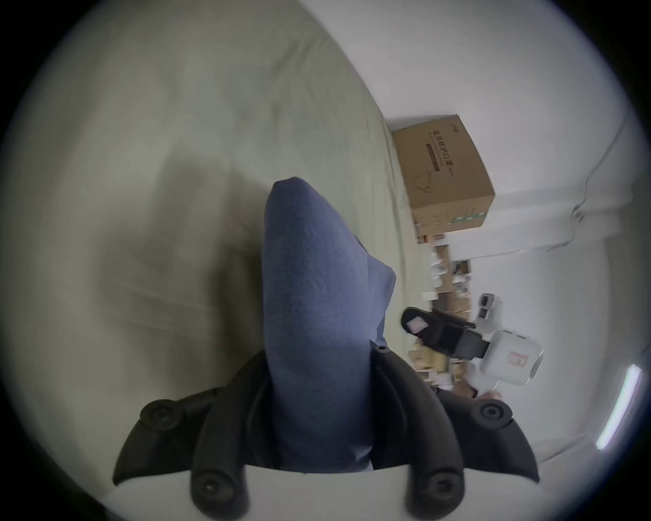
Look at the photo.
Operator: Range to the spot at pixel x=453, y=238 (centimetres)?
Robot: 270.1 centimetres
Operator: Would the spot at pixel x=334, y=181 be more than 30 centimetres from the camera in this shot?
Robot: no
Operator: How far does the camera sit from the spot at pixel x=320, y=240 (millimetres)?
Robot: 83 millimetres
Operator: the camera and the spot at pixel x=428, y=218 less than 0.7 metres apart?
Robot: no
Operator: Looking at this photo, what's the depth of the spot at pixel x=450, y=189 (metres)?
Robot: 0.839 metres
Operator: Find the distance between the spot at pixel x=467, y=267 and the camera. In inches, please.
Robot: 99.8 inches
